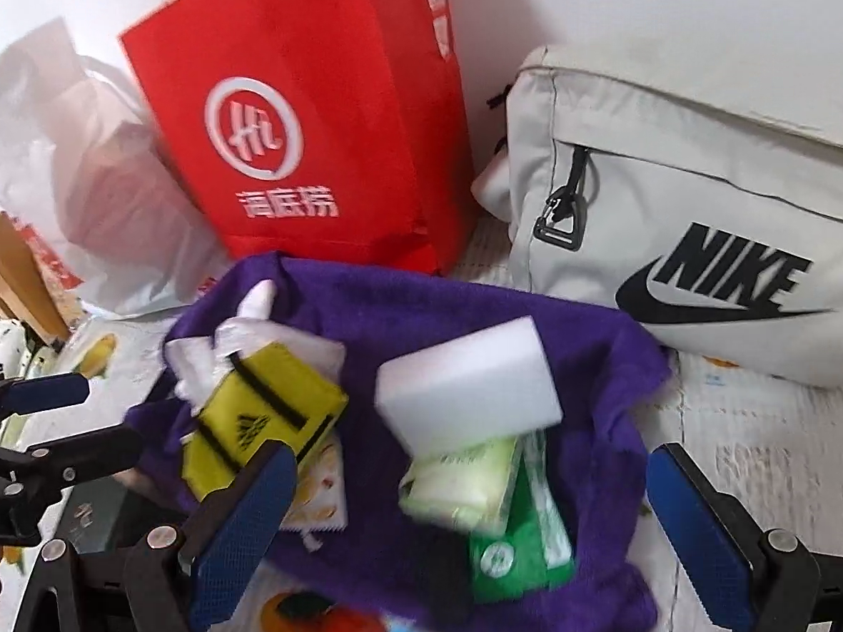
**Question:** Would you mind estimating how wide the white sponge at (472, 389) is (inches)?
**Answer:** 2.1

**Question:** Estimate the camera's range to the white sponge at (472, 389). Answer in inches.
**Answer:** 7.9

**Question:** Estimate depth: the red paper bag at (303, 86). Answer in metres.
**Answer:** 0.226

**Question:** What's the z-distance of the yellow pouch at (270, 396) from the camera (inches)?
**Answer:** 9.3

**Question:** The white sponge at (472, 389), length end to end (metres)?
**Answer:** 0.083

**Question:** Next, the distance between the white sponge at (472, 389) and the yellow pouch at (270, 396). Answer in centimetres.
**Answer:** 12.3

